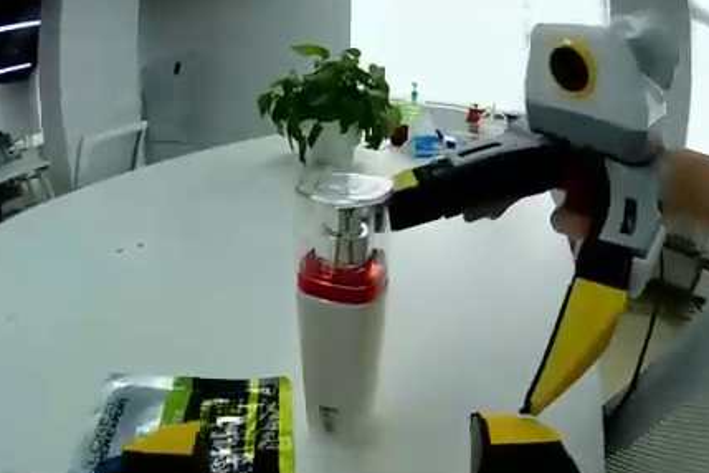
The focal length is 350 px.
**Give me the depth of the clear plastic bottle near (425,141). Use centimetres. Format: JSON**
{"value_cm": 112.2}

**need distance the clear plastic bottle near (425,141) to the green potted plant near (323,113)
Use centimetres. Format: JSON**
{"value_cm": 45.8}

